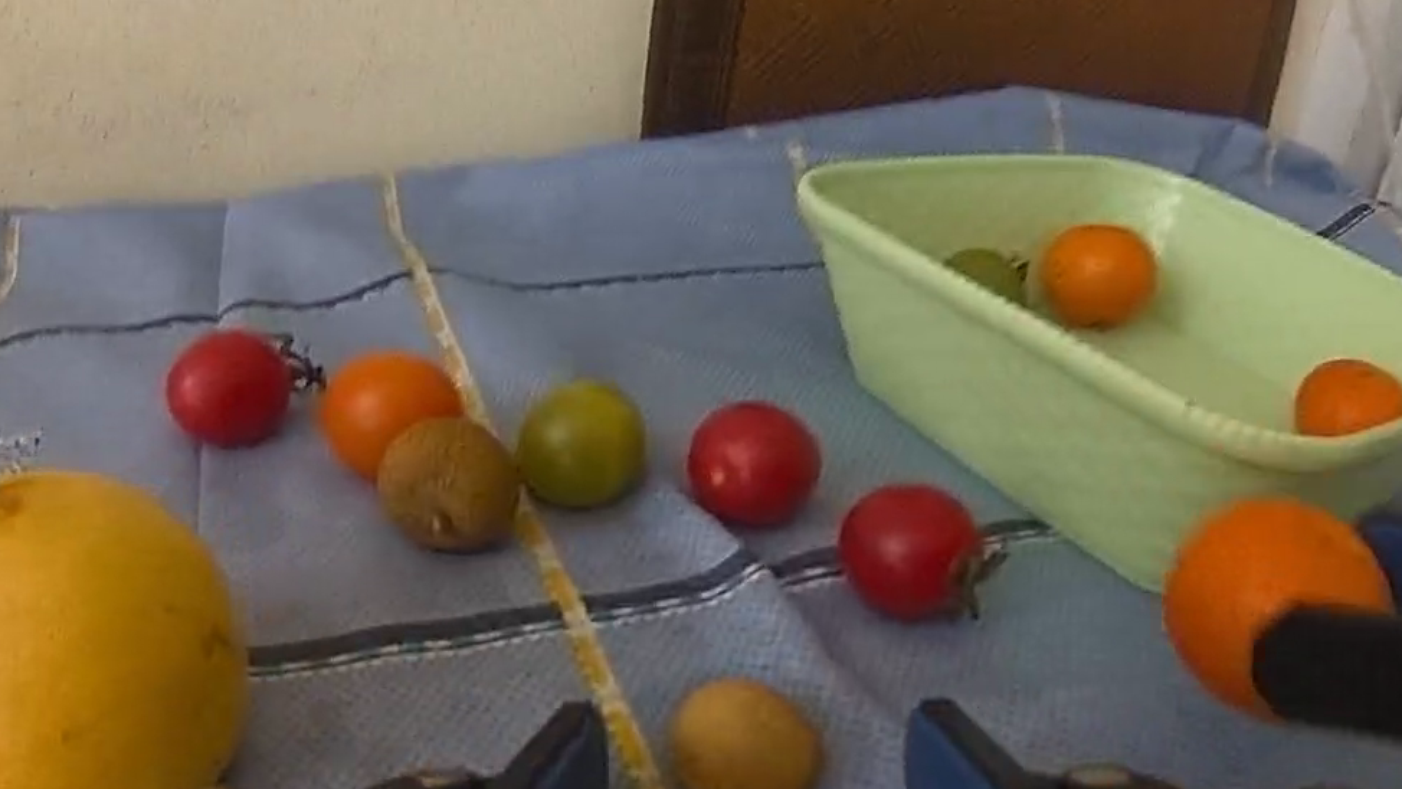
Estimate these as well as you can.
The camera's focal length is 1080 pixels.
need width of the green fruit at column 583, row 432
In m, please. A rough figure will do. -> 0.03 m.
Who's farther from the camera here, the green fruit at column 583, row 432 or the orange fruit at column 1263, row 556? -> The green fruit.
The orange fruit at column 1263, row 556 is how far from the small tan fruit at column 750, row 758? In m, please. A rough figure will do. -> 0.09 m.
